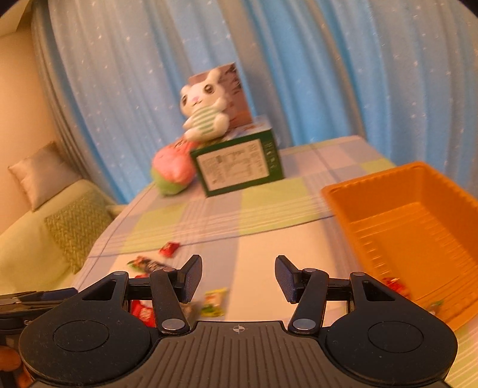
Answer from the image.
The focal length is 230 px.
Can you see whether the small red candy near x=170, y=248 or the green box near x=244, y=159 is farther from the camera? the green box
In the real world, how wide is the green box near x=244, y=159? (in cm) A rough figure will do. approximately 14 centimeters
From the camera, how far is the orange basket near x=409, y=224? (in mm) approximately 283 millimeters
